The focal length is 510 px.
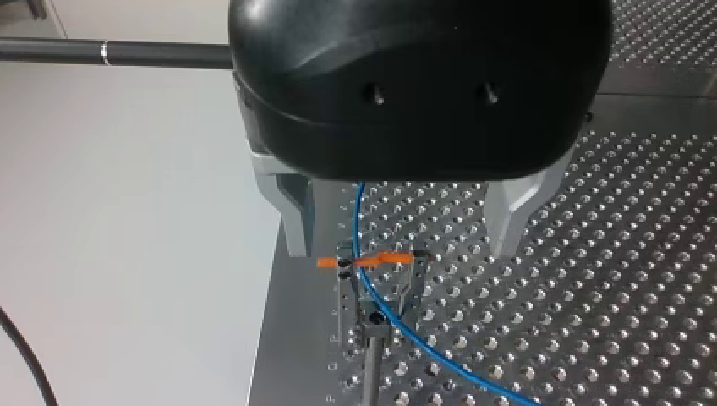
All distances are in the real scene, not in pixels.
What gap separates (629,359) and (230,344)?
698 millimetres

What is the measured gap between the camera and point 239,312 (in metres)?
0.965

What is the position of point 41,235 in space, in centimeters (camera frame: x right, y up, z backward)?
(-68.2, -3.6, -108.9)

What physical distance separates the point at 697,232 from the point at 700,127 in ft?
0.505

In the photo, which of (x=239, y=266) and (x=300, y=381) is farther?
(x=239, y=266)

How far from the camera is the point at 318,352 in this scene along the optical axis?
0.332 meters

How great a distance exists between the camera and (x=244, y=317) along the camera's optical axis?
0.956m

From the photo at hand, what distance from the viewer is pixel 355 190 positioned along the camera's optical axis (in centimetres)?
43.5

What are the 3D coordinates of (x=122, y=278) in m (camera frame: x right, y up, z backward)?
(-0.477, -0.117, -1.019)

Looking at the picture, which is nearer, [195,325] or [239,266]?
[195,325]

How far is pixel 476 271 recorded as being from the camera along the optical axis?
0.383m

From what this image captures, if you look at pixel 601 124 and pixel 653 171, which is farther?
pixel 601 124

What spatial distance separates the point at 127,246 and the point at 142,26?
3.324ft

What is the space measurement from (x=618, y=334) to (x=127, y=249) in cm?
97.1

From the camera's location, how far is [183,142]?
1.323 meters

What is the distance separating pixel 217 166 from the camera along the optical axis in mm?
1232

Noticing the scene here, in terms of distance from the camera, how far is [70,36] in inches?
69.80
